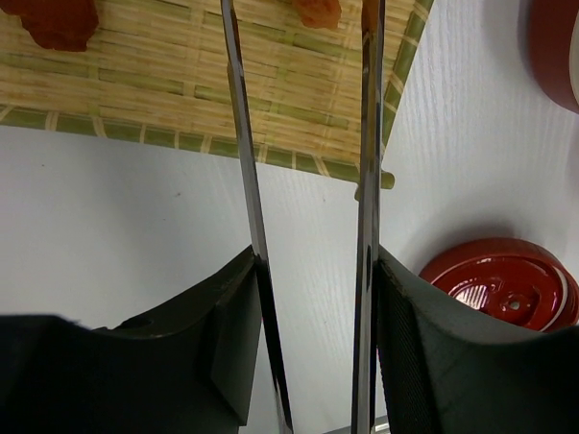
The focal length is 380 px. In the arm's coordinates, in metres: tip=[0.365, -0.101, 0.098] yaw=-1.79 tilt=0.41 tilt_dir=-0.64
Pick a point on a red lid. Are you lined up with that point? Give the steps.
Red lid: pixel (509, 279)
Going straight down, the gripper lands at: (290, 170)
Error right in the picture ≈ 0.153 m
Error up in the picture ≈ -0.089 m
Picture right, in the arm's axes = (cos(yaw), sin(yaw)) = (cos(-1.79), sin(-1.79)) = (-0.217, -0.976)
Picture up, in the arm's axes = (-sin(yaw), cos(yaw)) = (0.976, -0.217)
Move = error right · picture right + error up · picture up = 0.153 · (-0.217, -0.976) + (-0.089) · (0.976, -0.217) = (-0.120, -0.130) m
Goal = tip + move = (0.365, -0.101) + (-0.120, -0.130) = (0.245, -0.231) m
Length of the move = √((-0.120)² + (-0.130)²) = 0.177 m
Lined up (within 0.02 m)? 0.177 ≥ 0.02, so no
